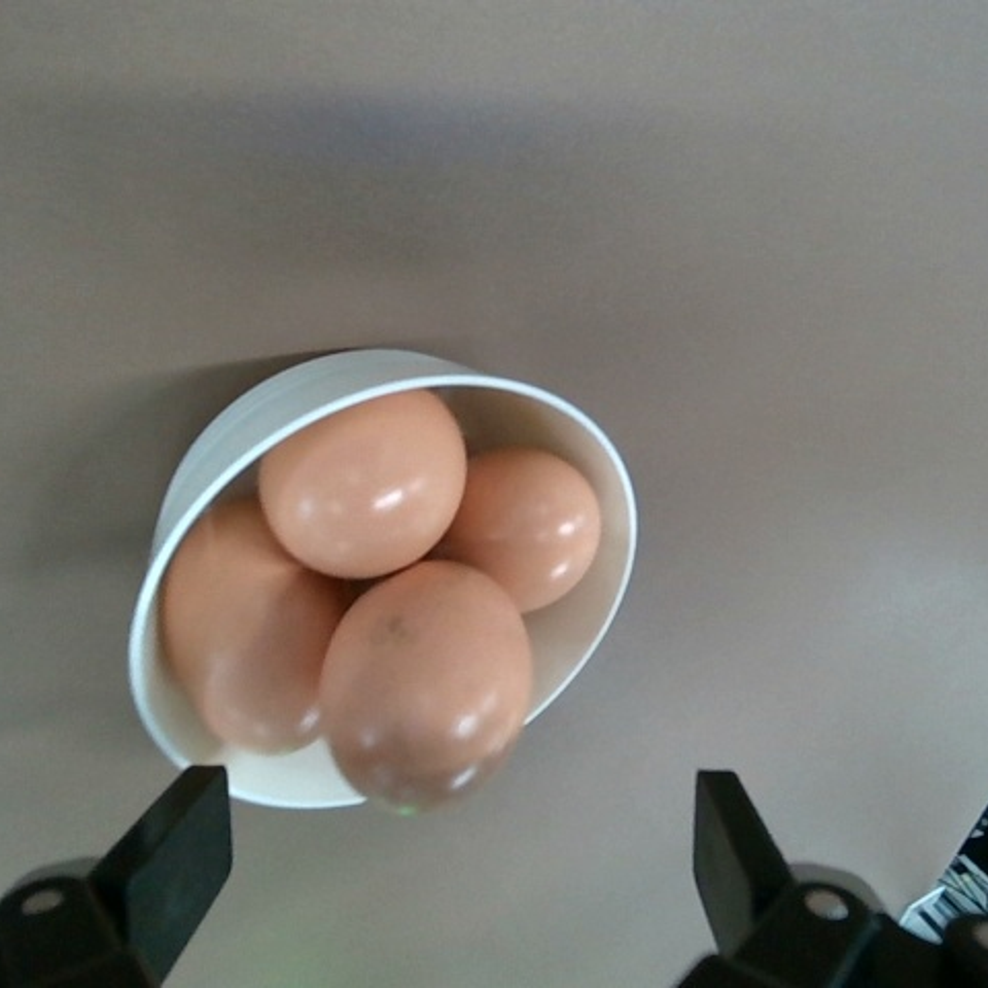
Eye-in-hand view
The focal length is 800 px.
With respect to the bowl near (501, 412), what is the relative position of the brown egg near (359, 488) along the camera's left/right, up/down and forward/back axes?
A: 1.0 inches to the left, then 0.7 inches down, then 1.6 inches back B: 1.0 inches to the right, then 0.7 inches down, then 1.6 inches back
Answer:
A
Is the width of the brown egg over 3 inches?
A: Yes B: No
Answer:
B
